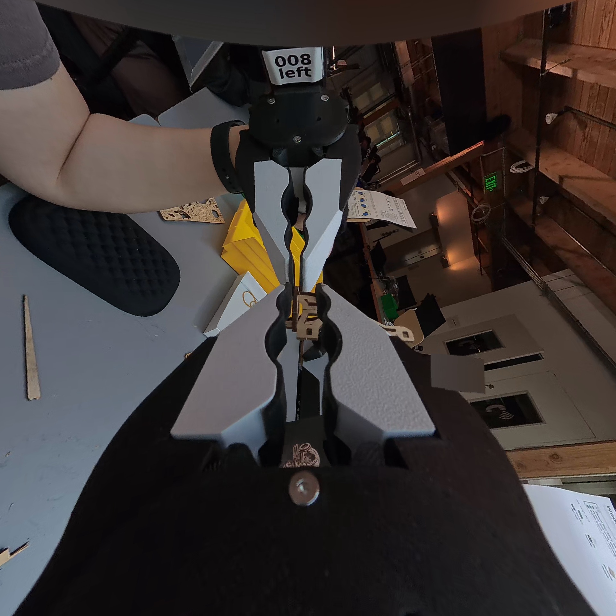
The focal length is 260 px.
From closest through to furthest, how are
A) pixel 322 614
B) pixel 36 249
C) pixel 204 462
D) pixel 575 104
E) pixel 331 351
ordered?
pixel 322 614
pixel 204 462
pixel 331 351
pixel 36 249
pixel 575 104

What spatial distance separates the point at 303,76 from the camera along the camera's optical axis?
18.4 cm

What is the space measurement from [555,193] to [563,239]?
74.2cm

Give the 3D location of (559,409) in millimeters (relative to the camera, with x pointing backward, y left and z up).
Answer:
(-3550, -3453, -1399)

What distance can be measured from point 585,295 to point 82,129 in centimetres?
603.8

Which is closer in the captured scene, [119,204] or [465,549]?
[465,549]

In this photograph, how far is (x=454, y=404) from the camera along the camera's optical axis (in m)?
0.07

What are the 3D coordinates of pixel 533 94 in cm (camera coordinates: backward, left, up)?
(-378.3, -329.9, 313.0)

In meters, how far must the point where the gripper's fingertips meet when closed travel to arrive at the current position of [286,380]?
0.50

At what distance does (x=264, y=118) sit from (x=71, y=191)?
23.3 cm

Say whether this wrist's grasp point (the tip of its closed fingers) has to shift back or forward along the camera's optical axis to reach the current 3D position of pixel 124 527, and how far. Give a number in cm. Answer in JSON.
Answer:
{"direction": "back", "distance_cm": 10.8}

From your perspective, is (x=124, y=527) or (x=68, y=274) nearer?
(x=124, y=527)

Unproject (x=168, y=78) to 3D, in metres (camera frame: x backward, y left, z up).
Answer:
(-0.887, 0.479, 0.789)

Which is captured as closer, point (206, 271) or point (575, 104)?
point (206, 271)

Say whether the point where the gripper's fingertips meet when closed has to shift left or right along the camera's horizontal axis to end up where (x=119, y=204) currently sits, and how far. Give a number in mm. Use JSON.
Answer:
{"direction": "left", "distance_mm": 213}

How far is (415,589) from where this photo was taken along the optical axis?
0.04m

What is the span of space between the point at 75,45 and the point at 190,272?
2.216 ft

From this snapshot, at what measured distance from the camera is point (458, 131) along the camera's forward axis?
441.9cm

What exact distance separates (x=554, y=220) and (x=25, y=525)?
6344 millimetres

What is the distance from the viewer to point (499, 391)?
13.214 ft

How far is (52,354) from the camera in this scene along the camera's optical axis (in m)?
0.27

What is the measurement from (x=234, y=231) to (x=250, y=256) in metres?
0.06

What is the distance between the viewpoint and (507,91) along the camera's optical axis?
13.084ft

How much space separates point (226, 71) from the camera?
79.4cm

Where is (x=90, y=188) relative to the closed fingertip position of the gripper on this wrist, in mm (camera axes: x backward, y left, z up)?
(-121, 229, 113)

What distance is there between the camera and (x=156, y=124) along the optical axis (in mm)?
521

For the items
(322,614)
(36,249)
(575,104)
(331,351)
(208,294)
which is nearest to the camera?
(322,614)
